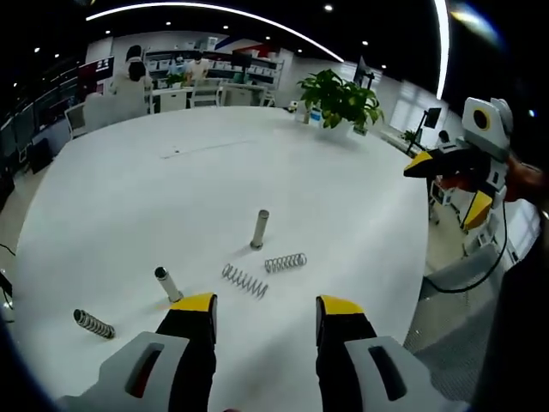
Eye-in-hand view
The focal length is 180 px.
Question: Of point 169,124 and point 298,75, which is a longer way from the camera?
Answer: Point 298,75.

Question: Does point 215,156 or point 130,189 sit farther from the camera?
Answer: Point 215,156.

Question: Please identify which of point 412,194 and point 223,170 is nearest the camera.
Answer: Point 223,170.

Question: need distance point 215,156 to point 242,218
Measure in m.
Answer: 0.217 m.

